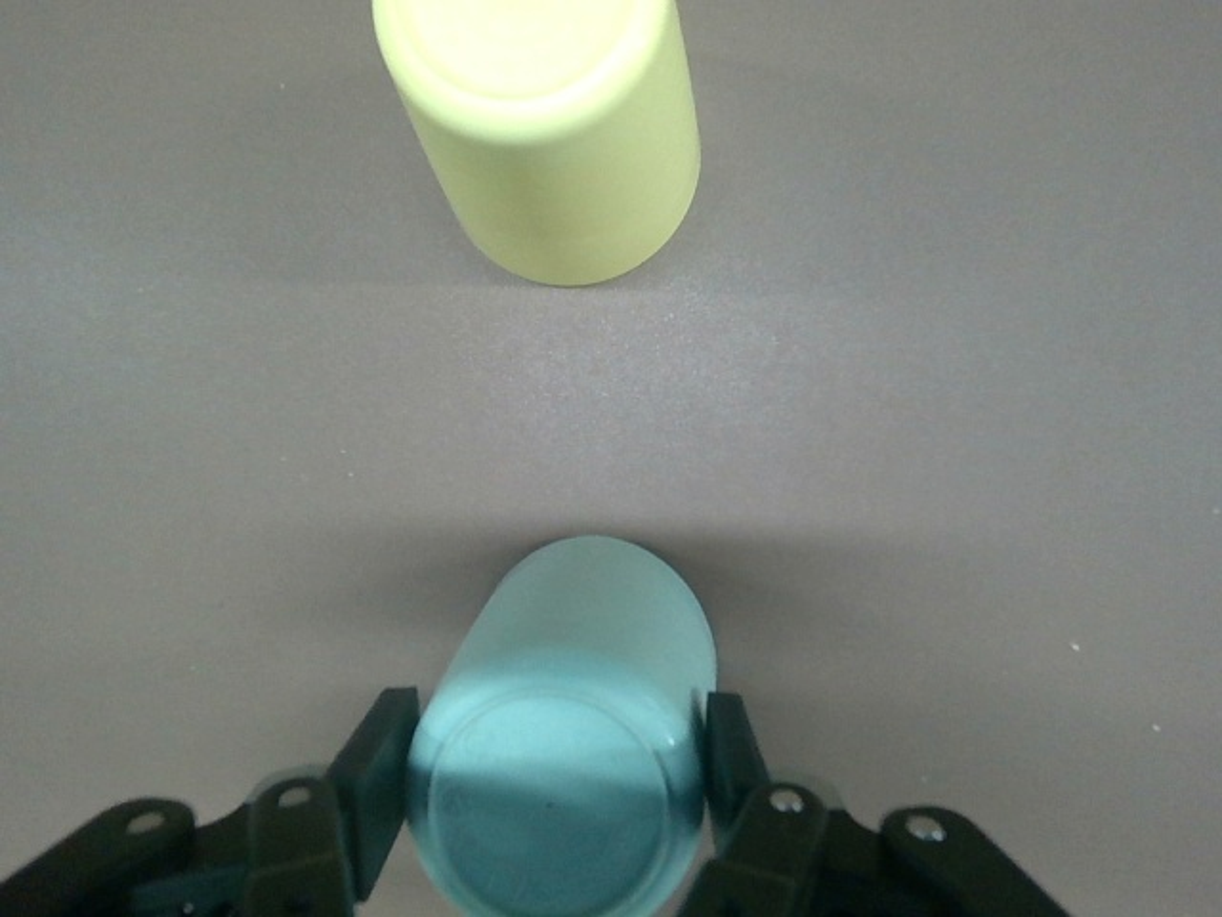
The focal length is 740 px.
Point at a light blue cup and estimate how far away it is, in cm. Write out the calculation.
Pixel: (558, 793)
Edges: (425, 714), (698, 741)
Span in pixels = √((698 − 425)² + (741 − 714)²) = 274 px
True span ≈ 5.0 cm
Depth = focal length × true span / span in pixels = 740 × 5.0 / 274 = 13.5 cm
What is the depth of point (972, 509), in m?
0.209
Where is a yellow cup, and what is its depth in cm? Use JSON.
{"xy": [548, 106], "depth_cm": 13.4}
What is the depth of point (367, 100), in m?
0.220
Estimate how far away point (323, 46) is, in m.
0.220
